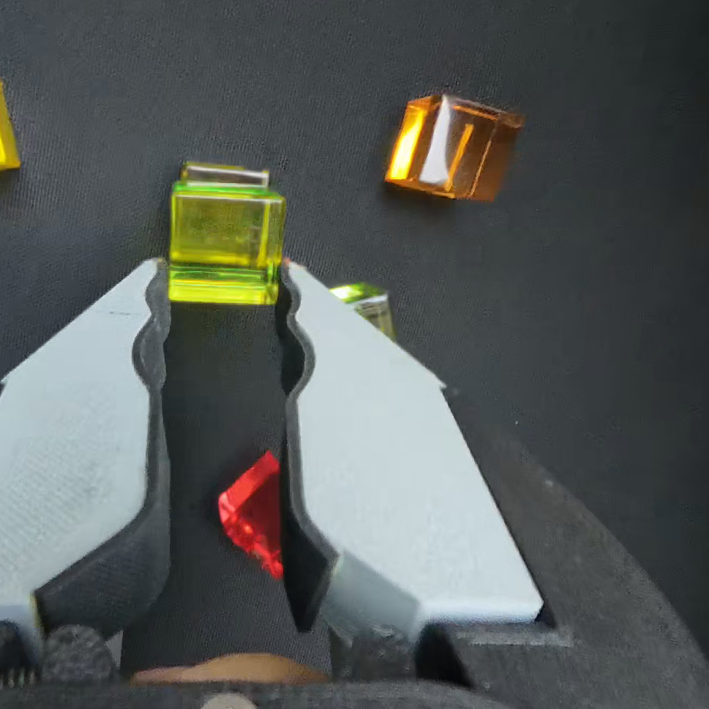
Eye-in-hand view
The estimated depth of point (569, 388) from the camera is 23 cm.
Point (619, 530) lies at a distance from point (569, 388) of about 7 cm.
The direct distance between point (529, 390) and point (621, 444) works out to 5 cm.
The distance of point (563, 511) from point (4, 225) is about 16 cm.
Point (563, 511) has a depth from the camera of 8 cm.
